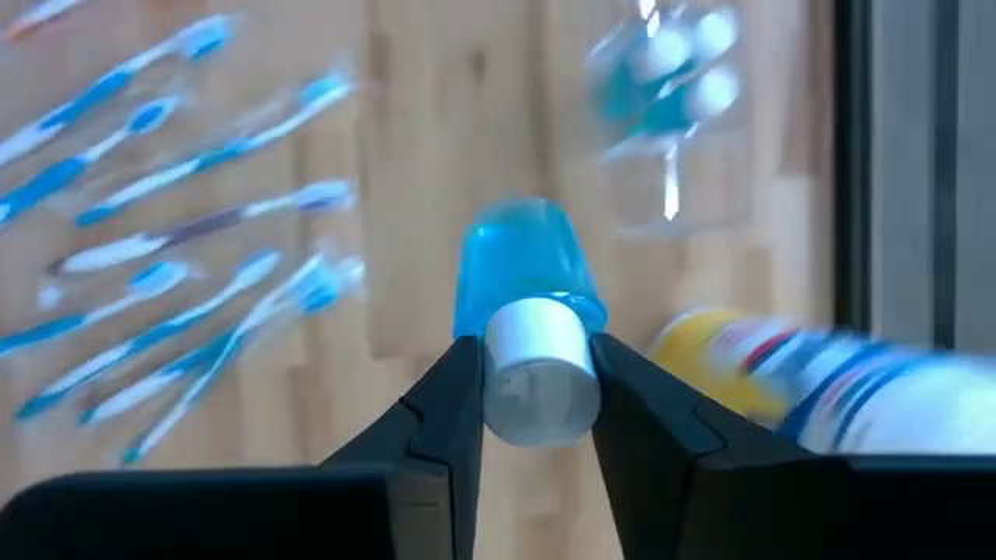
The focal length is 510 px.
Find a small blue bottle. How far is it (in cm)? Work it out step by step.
Pixel: (522, 280)
Edges: (455, 322), (604, 322)
Size in pixels = 604 - 455 = 149 px
Actual size: about 3.3 cm
Distance = focal length * actual size / size in pixels = 510 * 3.3 / 149 = 11.3 cm
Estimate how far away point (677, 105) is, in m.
0.281
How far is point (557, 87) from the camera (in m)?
0.353
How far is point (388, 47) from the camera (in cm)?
33.2
